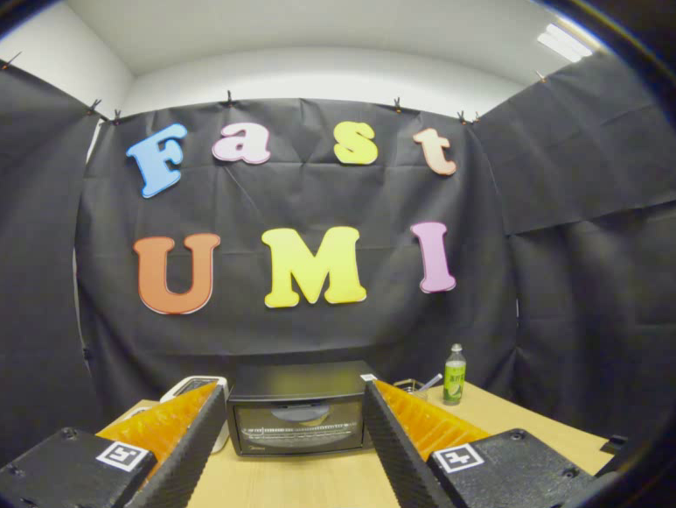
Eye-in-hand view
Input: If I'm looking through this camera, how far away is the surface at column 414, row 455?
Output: The camera is 6.9 centimetres from the surface at column 414, row 455.
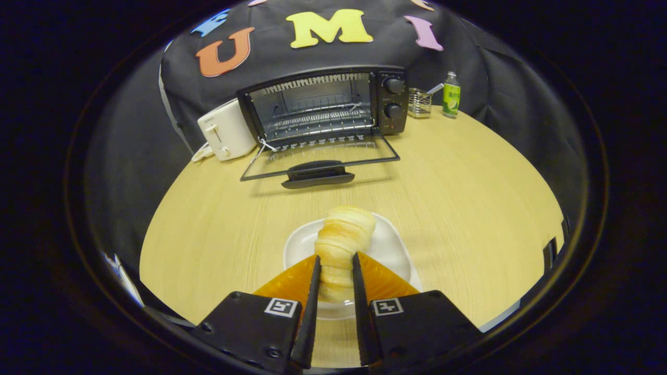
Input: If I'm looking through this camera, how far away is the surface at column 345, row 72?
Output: The camera is 22.7 centimetres from the surface at column 345, row 72.
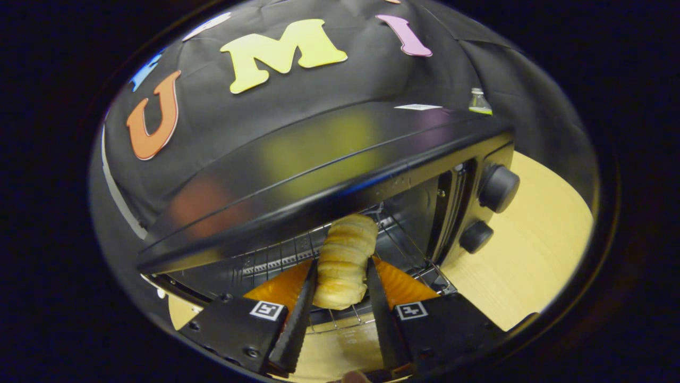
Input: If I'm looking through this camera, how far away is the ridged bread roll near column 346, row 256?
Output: The camera is 12.0 centimetres from the ridged bread roll near column 346, row 256.
